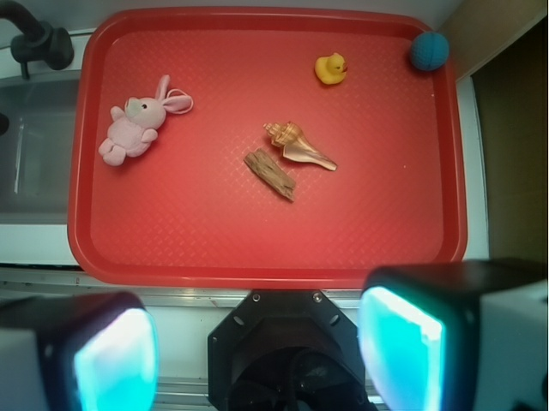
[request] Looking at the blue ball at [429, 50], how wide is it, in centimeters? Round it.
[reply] 4 centimeters.
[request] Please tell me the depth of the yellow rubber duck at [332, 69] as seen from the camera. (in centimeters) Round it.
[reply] 29 centimeters.
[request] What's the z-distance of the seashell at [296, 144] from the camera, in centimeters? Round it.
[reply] 27 centimeters.
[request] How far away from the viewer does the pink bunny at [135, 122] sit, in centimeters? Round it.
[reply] 27 centimeters.
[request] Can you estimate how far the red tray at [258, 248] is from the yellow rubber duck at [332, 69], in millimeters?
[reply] 200 millimeters.
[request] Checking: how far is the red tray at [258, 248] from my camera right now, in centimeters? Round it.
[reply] 29 centimeters.
